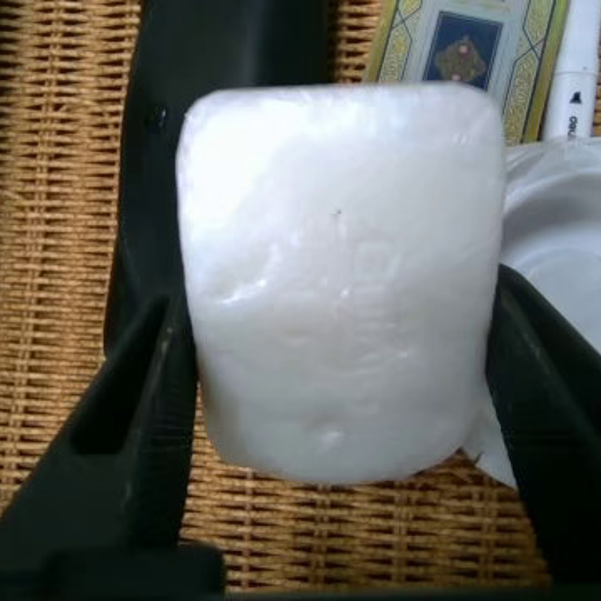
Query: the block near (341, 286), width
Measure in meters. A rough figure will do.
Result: 0.06
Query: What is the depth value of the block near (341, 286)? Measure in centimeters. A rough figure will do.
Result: 10
